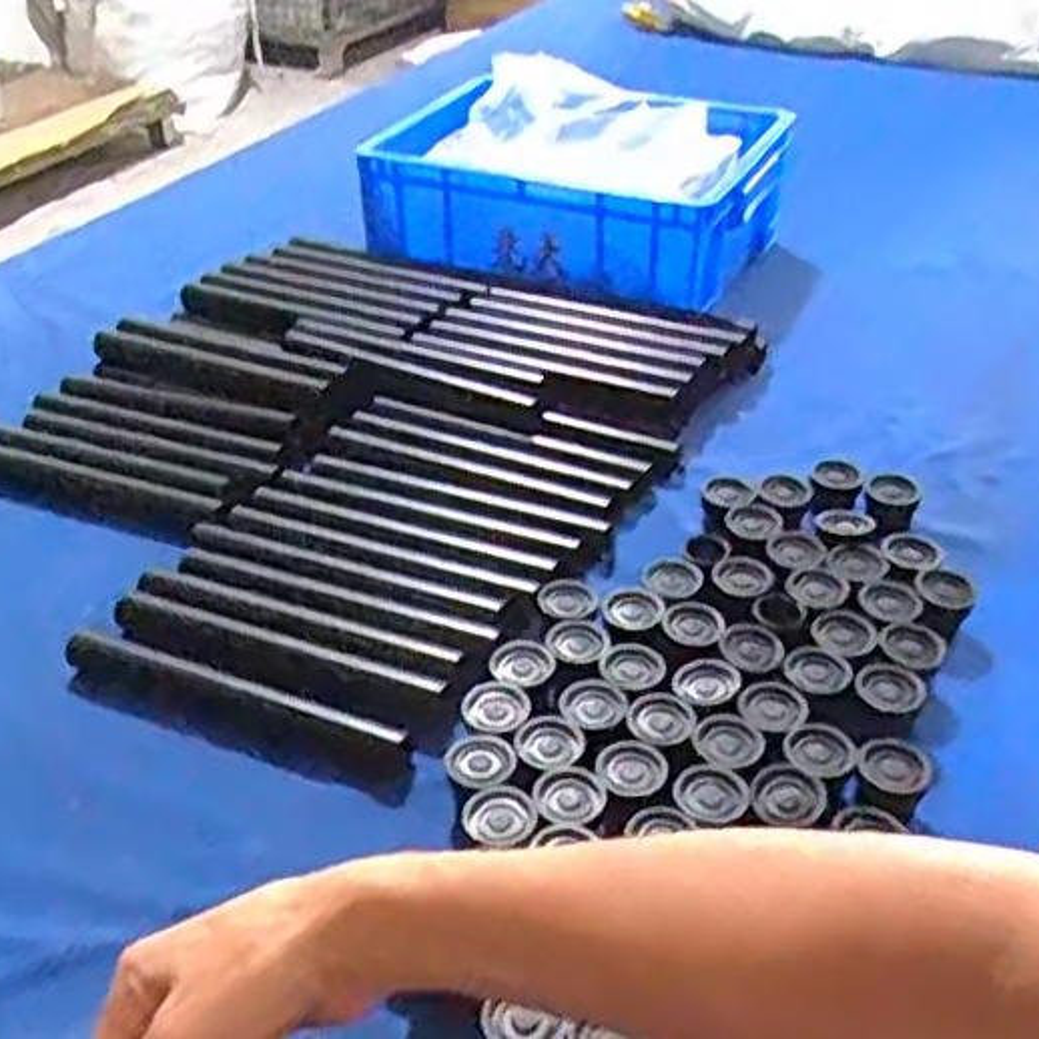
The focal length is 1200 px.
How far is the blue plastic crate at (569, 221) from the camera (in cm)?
111.6
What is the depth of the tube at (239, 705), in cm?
68.4
